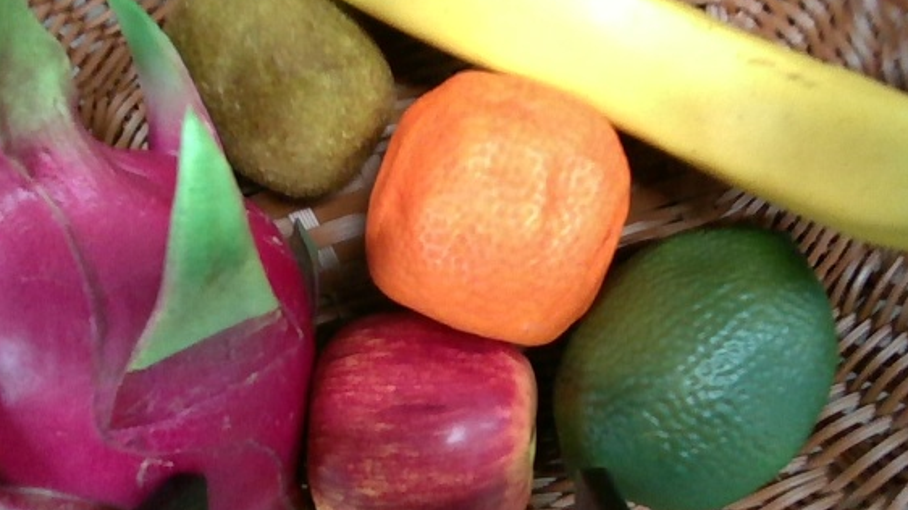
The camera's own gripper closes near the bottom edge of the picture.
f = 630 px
The banana near (x=834, y=146) is positioned to the gripper's right.
Between the apple near (x=424, y=405) and the green fruit near (x=294, y=83), the end effector is closest to the apple.
To bring the jaws onto the banana near (x=834, y=146) vertically in the wrist view, the gripper should travel 3.6 inches up.
